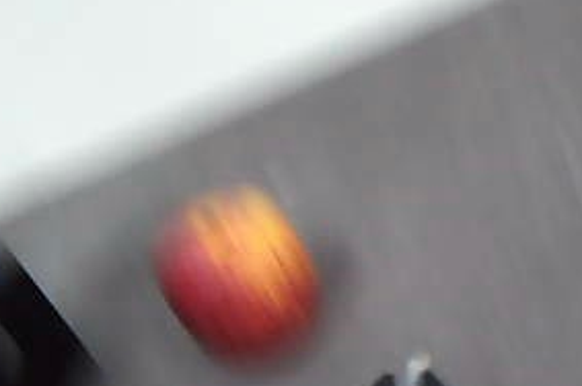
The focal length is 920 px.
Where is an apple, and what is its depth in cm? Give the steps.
Pixel: (235, 267)
Opposite edges: (177, 318), (299, 237)
Apparent span = √((299 − 177)² + (318 − 237)²) = 146 px
Physical span ≈ 7.0 cm
Distance = focal length × physical span ÷ apparent span = 920 × 7.0 ÷ 146 = 44.1 cm
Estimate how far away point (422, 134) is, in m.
0.617
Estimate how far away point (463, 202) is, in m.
0.526
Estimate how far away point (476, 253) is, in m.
0.478
